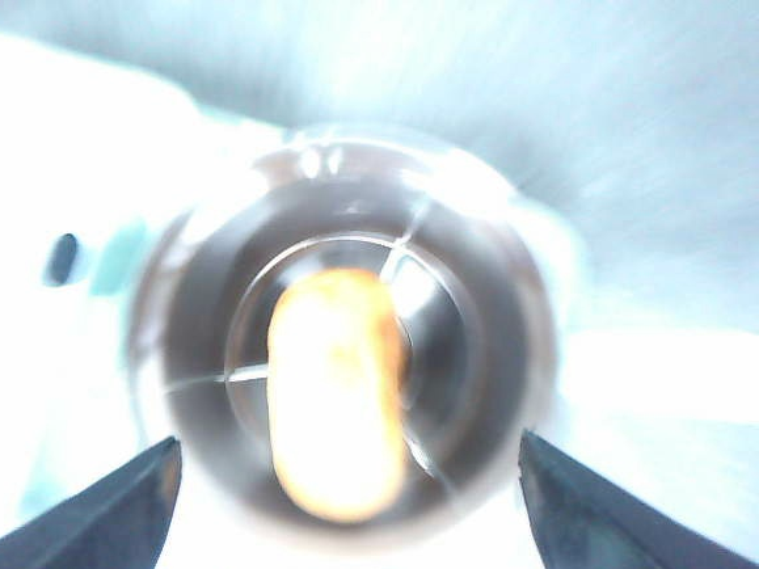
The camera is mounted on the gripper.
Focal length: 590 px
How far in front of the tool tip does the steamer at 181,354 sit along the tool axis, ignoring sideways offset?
~4 inches
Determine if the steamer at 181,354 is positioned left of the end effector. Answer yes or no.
yes
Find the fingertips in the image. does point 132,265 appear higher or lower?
higher
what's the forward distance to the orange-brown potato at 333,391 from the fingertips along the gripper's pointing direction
~3 inches
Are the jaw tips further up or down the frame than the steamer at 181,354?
down
